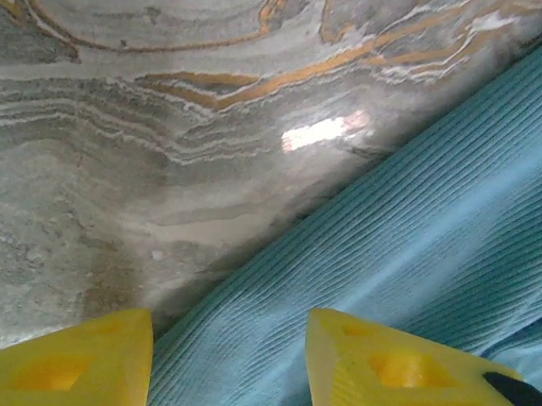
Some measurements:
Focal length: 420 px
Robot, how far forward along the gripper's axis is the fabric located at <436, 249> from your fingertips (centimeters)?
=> 2.0 cm
